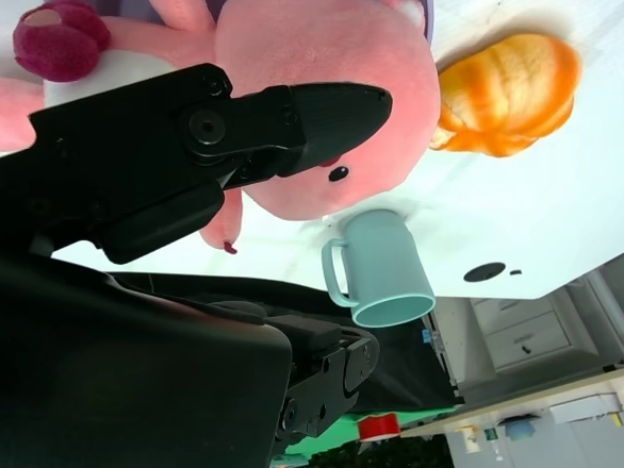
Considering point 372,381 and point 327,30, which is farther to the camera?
point 372,381

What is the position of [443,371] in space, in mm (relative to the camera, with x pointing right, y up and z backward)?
(324, -340, -1035)

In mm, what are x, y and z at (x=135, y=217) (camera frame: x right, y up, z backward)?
(-32, 3, -74)

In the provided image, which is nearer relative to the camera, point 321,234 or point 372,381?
point 321,234

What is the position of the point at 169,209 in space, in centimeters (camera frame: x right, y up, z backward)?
(-2.7, 0.5, -7.8)

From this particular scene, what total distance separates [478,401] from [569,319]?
57.6 centimetres

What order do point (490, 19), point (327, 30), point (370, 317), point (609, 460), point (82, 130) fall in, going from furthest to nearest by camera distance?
point (609, 460)
point (370, 317)
point (490, 19)
point (327, 30)
point (82, 130)

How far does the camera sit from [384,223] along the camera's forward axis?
40.8 centimetres

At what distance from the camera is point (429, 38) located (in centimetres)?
22.7

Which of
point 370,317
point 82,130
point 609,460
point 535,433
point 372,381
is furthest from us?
point 535,433

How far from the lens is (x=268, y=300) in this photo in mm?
824

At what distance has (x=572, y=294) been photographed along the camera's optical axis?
1.933 m

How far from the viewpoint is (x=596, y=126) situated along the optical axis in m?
0.357

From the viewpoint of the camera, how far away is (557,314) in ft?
5.919

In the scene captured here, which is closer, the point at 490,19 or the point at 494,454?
the point at 490,19

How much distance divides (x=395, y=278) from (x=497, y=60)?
18.8 cm

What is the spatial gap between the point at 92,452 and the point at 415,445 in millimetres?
4952

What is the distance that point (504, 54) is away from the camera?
25.3cm

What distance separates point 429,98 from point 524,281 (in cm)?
55.1

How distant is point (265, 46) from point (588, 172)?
382mm

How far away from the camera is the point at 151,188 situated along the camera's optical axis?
2.98 inches

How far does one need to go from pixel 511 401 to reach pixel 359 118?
2.033 m

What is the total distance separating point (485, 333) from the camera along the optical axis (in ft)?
6.691
